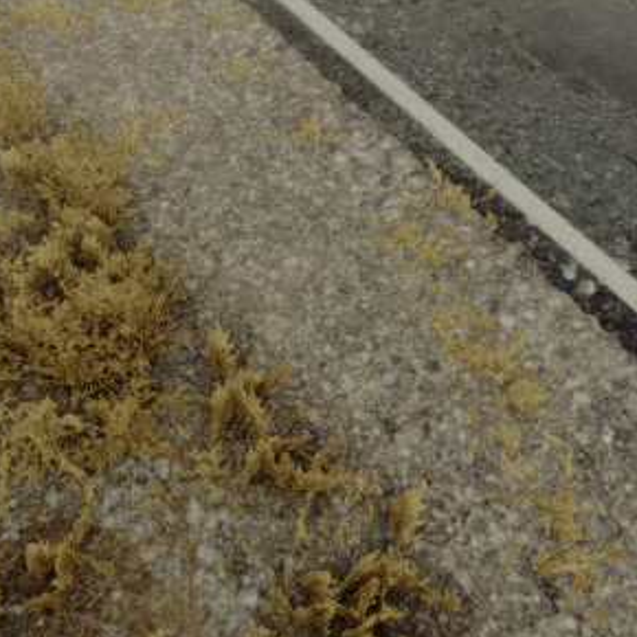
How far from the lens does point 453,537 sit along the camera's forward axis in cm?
348

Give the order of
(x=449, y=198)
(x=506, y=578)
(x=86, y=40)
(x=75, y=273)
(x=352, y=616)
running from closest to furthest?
1. (x=352, y=616)
2. (x=506, y=578)
3. (x=75, y=273)
4. (x=449, y=198)
5. (x=86, y=40)

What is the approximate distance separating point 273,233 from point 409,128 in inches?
50.1

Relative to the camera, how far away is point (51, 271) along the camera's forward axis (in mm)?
3699

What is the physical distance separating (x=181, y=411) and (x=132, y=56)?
9.08 feet

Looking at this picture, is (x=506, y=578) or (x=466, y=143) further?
(x=466, y=143)

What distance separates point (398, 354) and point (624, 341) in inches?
51.4

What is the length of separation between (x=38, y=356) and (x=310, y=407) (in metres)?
1.36

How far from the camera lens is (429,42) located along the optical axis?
5.06m

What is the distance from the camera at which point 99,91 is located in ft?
15.2

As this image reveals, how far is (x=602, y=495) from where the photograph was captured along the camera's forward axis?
3687 mm

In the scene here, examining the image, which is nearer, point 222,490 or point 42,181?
point 222,490

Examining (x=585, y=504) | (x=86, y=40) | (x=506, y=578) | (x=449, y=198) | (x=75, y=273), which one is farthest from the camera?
(x=86, y=40)

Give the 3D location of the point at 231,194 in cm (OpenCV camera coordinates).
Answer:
(-55, -80, 433)

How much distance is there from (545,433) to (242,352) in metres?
1.62

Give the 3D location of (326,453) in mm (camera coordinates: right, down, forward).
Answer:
(28, 616, 3465)

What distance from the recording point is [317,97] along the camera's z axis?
15.8 feet

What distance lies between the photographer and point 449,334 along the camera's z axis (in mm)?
3981

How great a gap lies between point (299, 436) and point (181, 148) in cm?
206

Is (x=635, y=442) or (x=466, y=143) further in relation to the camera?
(x=466, y=143)

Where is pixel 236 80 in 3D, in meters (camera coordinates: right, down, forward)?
(-0.59, -1.71, 4.80)

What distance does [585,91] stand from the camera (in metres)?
4.95

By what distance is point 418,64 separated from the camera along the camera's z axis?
4935mm
